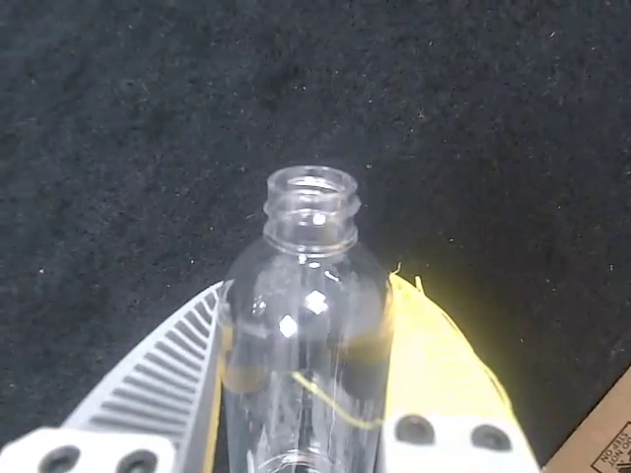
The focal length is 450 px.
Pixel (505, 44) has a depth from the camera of 16.6 cm.
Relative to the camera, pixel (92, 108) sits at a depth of 15.0 cm.
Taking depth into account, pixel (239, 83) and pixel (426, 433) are 12.3 cm apart.
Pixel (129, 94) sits 15.1 cm from the camera.
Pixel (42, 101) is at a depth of 14.8 cm.
